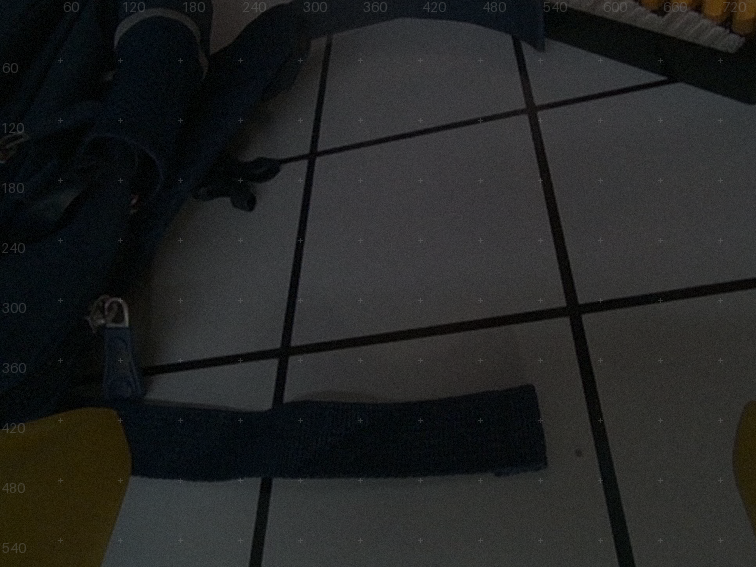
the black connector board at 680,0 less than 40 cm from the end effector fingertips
Yep
